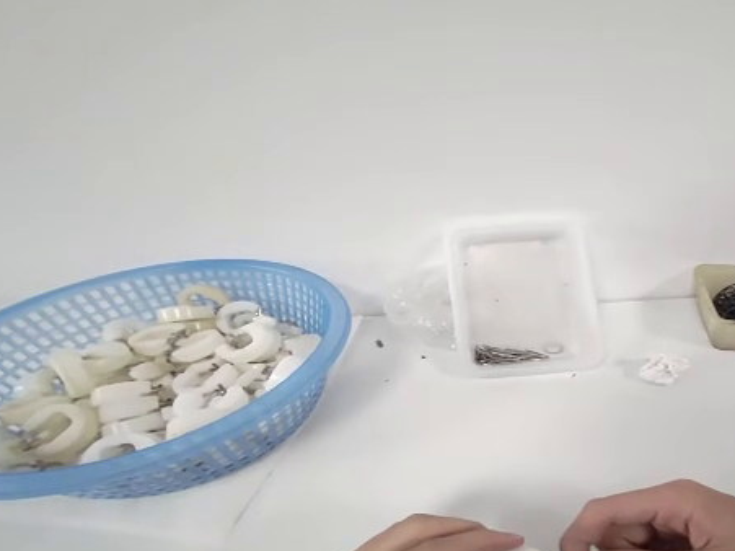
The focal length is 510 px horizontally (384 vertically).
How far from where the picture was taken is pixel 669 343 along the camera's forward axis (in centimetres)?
42.9

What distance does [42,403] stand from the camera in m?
0.424

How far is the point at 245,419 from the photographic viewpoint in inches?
13.03

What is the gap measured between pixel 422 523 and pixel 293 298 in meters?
0.294

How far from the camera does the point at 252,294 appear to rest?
1.675 feet

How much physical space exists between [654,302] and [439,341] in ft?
0.784

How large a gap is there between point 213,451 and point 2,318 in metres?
0.248

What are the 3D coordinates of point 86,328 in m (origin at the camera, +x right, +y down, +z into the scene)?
(-0.229, 0.063, 0.518)

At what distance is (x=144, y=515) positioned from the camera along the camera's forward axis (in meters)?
0.375

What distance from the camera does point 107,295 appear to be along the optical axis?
0.523 m

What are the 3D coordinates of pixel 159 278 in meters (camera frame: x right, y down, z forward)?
(-0.175, 0.007, 0.528)

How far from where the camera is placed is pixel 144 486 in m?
0.350

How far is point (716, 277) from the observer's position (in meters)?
0.444

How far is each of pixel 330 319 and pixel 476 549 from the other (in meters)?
0.236

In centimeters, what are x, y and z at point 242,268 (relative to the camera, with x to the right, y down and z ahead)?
(-10.3, -0.7, 50.6)

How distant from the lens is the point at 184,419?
358mm
